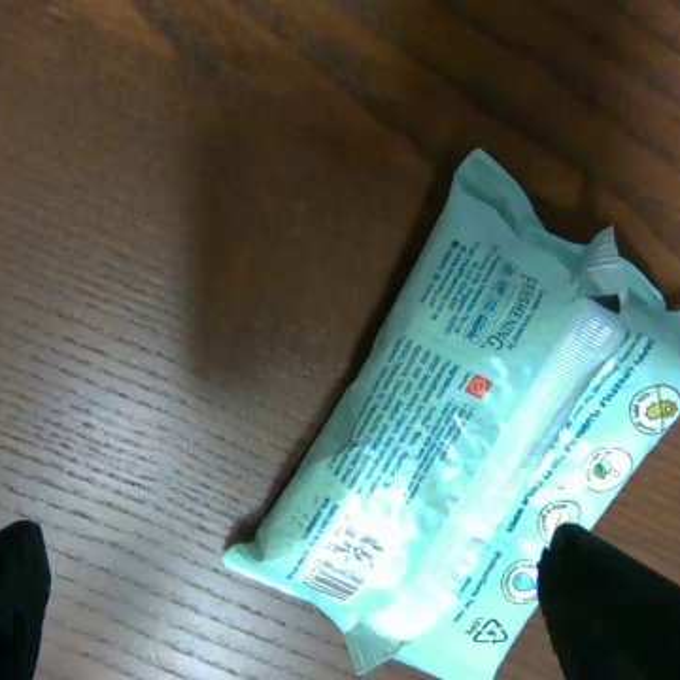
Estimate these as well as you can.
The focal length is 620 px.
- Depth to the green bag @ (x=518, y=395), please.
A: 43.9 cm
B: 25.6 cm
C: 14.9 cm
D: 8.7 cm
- C: 14.9 cm
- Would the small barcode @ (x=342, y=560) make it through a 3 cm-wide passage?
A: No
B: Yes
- B: Yes
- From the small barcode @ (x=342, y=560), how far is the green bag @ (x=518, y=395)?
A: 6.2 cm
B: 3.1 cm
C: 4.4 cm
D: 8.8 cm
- A: 6.2 cm
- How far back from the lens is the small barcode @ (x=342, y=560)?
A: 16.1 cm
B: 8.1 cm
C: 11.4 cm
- A: 16.1 cm
